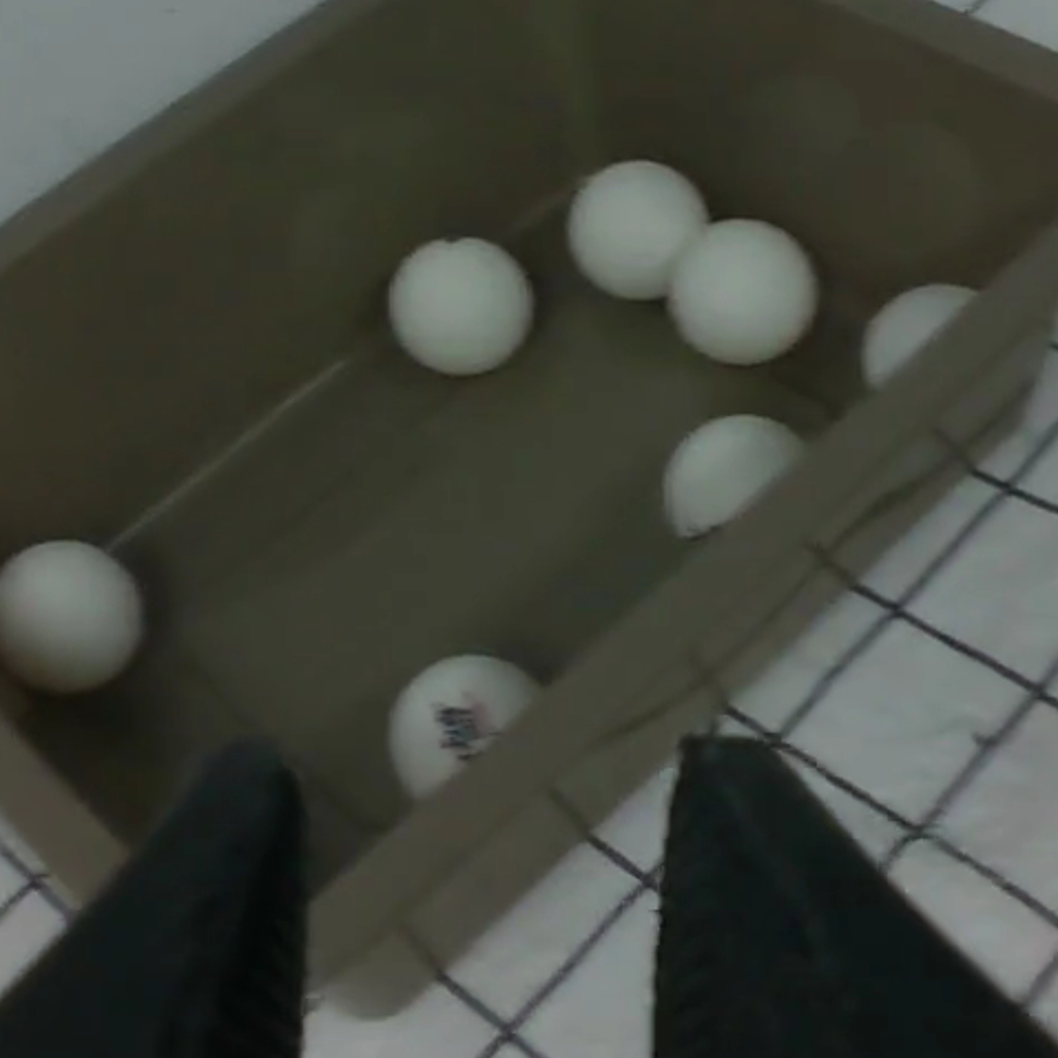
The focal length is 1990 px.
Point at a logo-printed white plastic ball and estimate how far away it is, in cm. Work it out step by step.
Location: (472, 689)
Opposite edges: (394, 769), (503, 660)
Apparent span = √((503 − 394)² + (769 − 660)²) = 154 px
Real span ≈ 3.9 cm
Distance = focal length × real span / apparent span = 1990 × 3.9 / 154 = 50.4 cm
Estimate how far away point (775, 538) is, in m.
0.430
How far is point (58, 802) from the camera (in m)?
0.415
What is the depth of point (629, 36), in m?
0.590
